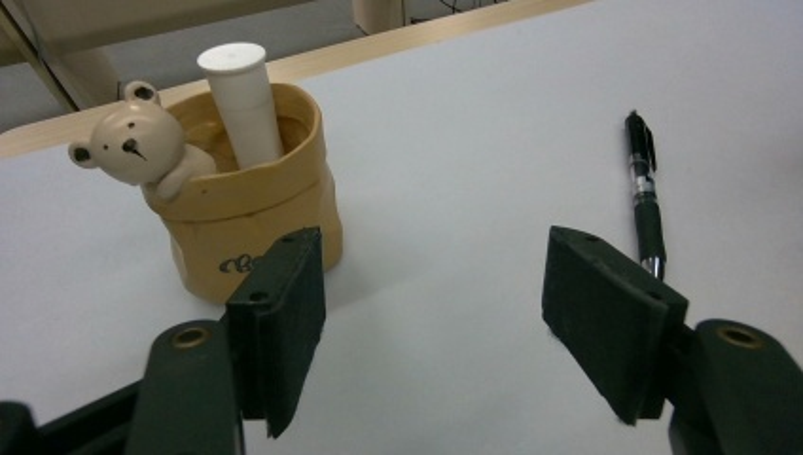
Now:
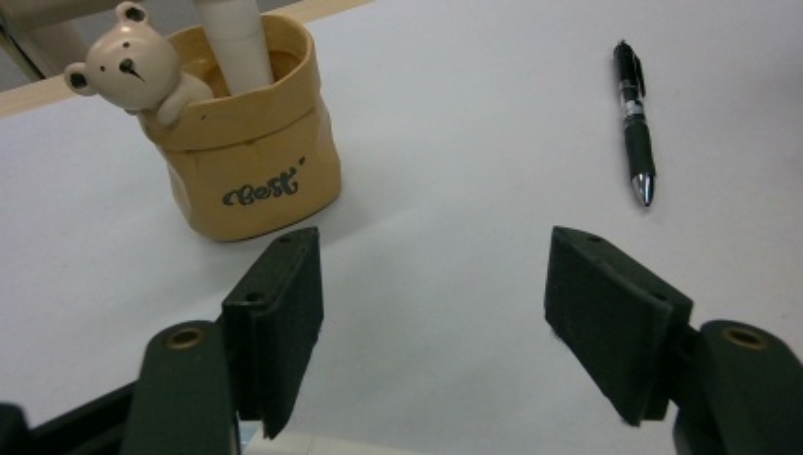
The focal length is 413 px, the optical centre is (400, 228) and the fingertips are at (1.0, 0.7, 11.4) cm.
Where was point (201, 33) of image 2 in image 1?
[211, 99]
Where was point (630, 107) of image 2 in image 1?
[640, 184]
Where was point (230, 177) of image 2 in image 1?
[228, 246]
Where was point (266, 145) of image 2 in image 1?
[266, 217]
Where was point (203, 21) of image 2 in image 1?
[213, 90]
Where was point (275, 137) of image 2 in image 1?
[277, 210]
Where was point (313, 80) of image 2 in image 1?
[318, 154]
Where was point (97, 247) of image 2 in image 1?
[92, 300]
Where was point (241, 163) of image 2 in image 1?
[240, 234]
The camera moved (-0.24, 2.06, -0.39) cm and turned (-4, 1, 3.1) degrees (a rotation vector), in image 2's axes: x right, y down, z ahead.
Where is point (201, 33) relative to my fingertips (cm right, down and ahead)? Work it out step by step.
Same point in image 1: (211, 99)
Lens distortion: small
Corrected for the turn = (211, 99) rotated by (4, -1, -3.1) degrees = (190, 76)
Disparity in y = 76 - 33 = 43 px
Pixels from centre = 76 - 228 = -152 px
Depth = (focal length · move down - pixels from centre · move ahead) / disparity = (413 · 2.06 - (-152) · (-0.39)) / 43 = (850.78 - 59.28) / 43 = 791.5 / 43 = 18.4 cm
Right of the camera ≈ -9.0 cm
Down from the camera ≈ -8.8 cm
Offset = (right, down, depth) - fingertips = (-9.0, -8.8, 18.4) - (1.0, 0.7, 11.4) = (-10.0, -9.5, 7.0) cm
Between the fingers? no
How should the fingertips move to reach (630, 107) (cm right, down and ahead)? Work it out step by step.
Same point in image 1: (640, 184)
Lens distortion: small
Corrected for the turn = (640, 184) rotated by (4, -1, -3.1) degrees = (630, 142)
Disparity in y = 142 - 107 = 35 px
Pixels from centre = 142 - 228 = -86 px
Depth = (focal length · move down - pixels from centre · move ahead) / disparity = (413 · 2.06 - (-86) · (-0.39)) / 35 = (850.78 - 33.54) / 35 = 817.24 / 35 = 23.3 cm
Right of the camera = (x - centre x) · depth / focal length = (630 - 400) · 23.3 / 413 = 13.0 cm
Down from the camera = (y - centre y) · depth / focal length = (107 - 228) · 23.3 / 413 = -6.8 cm
Offset = (right, down, depth) - fingertips = (13.0, -6.8, 23.3) - (1.0, 0.7, 11.4) = (12.0, -7.5, 11.9) cm
Between the fingers? no
